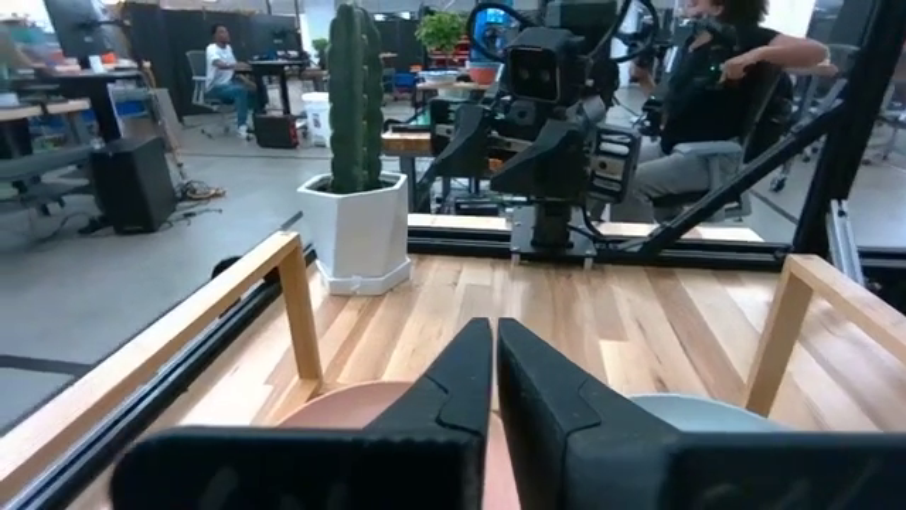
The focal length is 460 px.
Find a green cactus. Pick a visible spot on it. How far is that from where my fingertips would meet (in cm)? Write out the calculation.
Where the fingertips would meet: pixel (499, 339), depth ≈ 11.0 cm
Green cactus: pixel (354, 57), depth ≈ 52.2 cm
Ahead = object depth - fingertip depth = 52.2 - 11.0 = 41.2 cm
Right of the fingertips ≈ -12.6 cm
Down from the fingertips ≈ -24.9 cm
Total distance = √(ahead² + right² + down²) = √(41.2² + (-12.6)² + (-24.9)²) = 49.8 cm
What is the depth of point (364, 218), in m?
0.559
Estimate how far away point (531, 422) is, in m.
0.073
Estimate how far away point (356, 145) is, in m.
0.552
